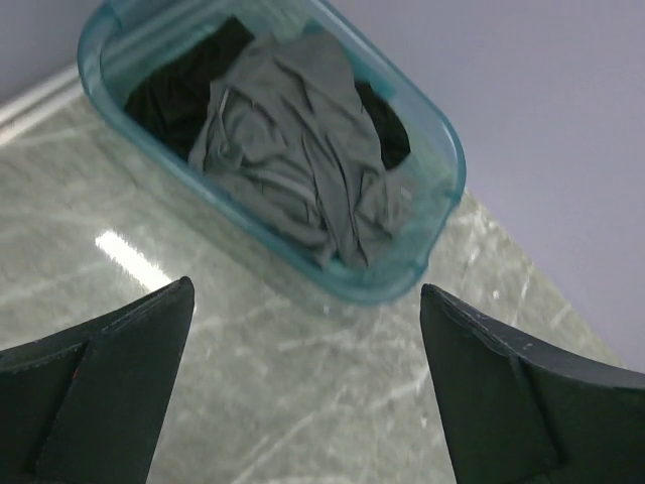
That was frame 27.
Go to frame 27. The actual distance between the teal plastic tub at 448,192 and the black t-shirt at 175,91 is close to 12.1 inches.
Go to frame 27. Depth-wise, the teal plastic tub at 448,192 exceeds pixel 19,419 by 14.7 inches.
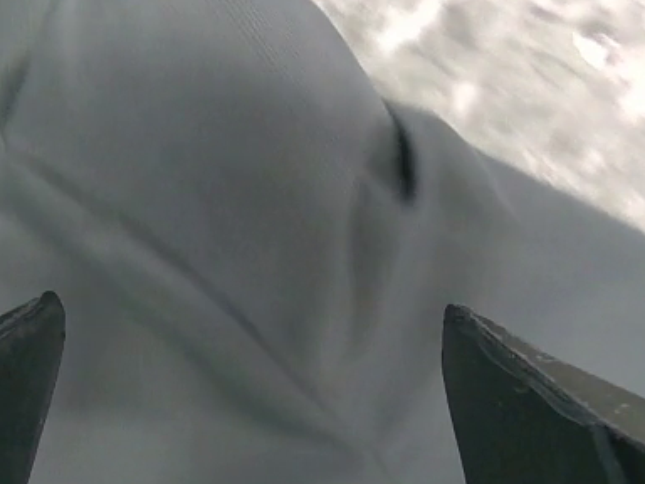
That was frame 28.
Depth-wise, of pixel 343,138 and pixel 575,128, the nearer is pixel 343,138.
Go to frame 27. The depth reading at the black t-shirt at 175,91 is 15.7 inches.
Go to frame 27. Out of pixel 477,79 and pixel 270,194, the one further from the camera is pixel 477,79.
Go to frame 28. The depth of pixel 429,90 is 7.7 inches.
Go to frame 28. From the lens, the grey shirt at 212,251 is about 7.2 inches away.
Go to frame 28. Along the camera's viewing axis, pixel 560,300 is 9.1 inches out.
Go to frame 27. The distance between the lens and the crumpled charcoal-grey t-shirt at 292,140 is 15.4 inches.
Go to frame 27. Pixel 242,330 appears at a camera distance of 15.5 inches.
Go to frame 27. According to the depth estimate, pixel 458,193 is 17.1 inches from the camera.
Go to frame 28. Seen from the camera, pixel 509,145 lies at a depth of 8.2 inches.
